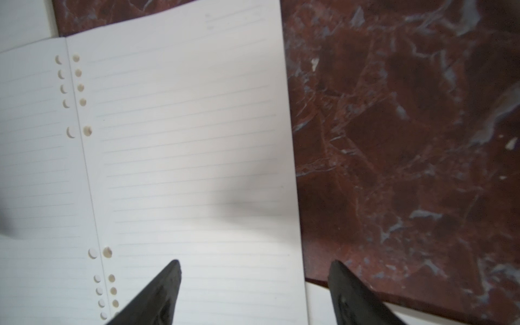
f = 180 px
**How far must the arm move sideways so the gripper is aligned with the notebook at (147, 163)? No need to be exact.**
left 8 cm

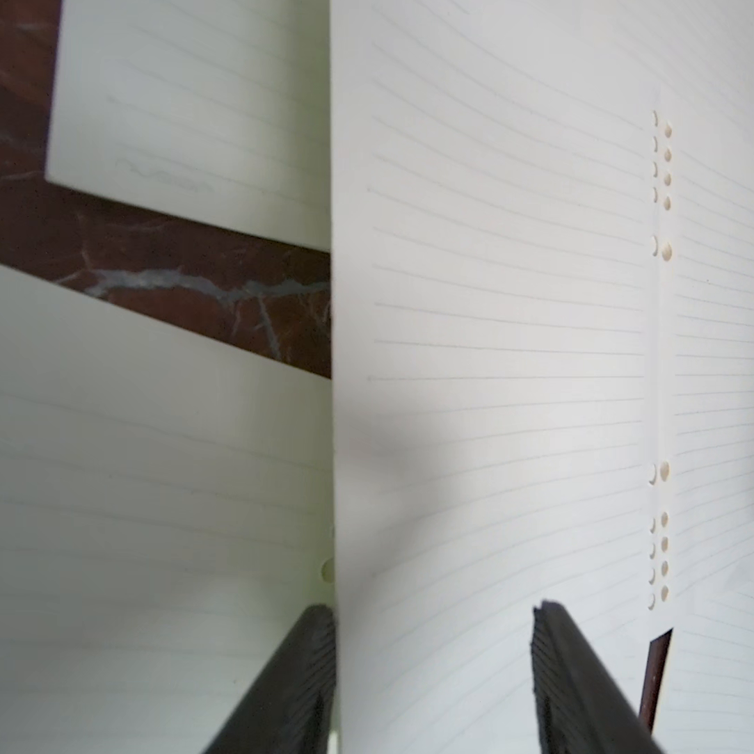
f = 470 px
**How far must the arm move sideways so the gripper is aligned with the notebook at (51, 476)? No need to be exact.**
left 7 cm

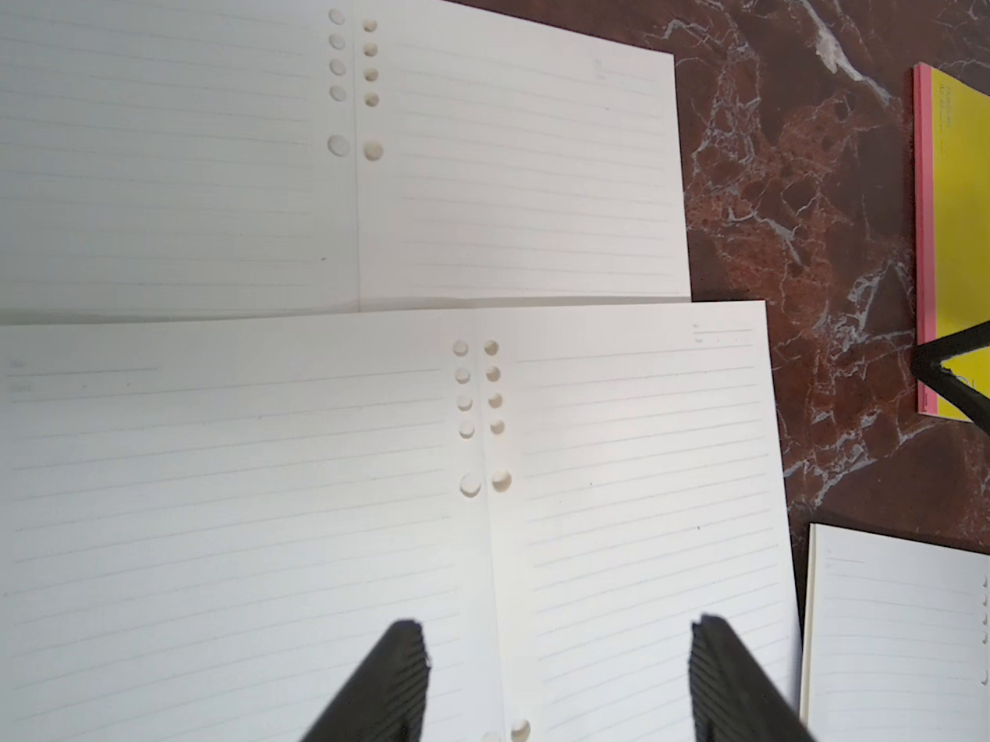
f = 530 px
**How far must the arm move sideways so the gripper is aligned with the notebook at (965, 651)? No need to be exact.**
right 23 cm

